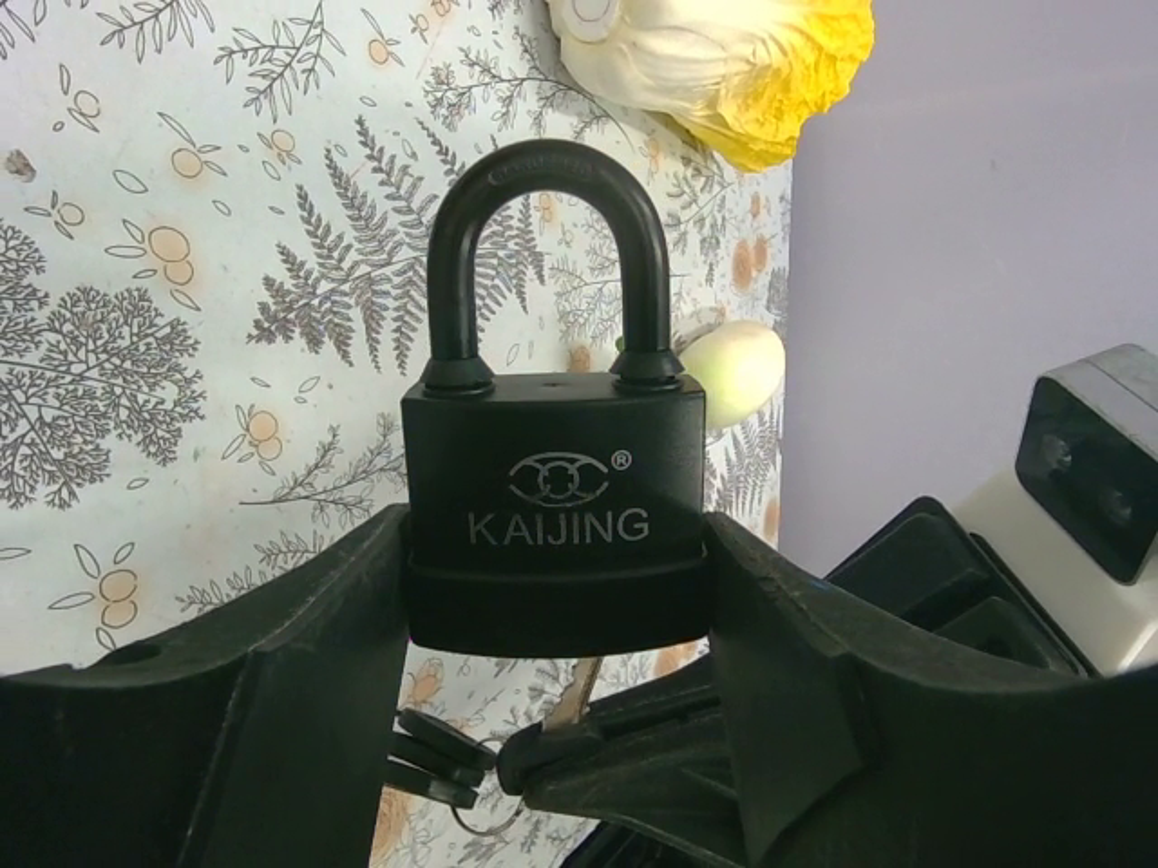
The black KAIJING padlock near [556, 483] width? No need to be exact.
5 cm

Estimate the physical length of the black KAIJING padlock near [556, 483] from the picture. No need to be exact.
9 cm

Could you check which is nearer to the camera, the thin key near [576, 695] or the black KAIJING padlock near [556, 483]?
The black KAIJING padlock

